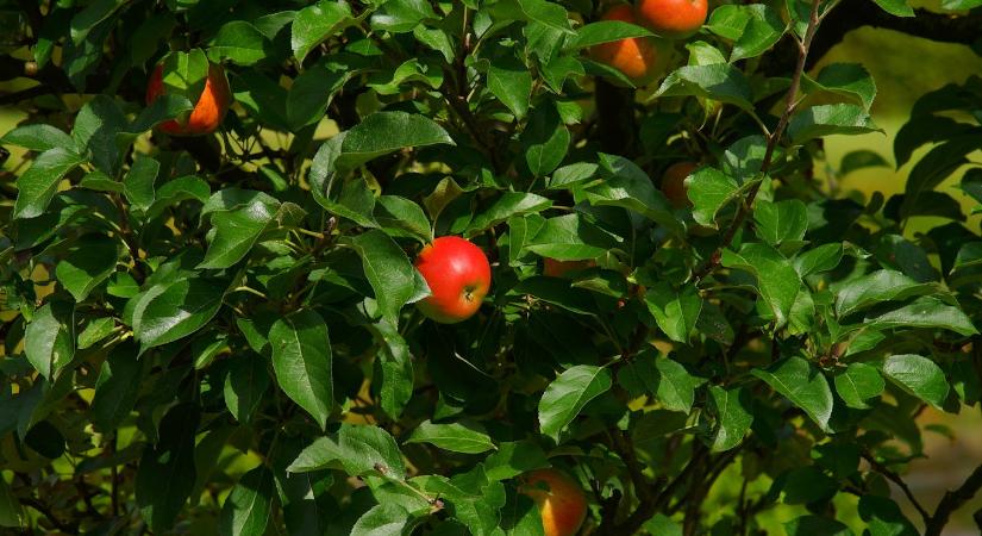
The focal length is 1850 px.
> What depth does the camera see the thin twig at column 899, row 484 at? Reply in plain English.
Approximately 1.73 meters.
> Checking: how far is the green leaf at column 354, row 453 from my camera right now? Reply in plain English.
Estimated at 1.44 meters.
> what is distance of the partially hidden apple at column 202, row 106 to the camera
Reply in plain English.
1.54 meters, roughly.
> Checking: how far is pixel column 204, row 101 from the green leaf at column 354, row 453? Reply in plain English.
My estimate is 0.33 meters.
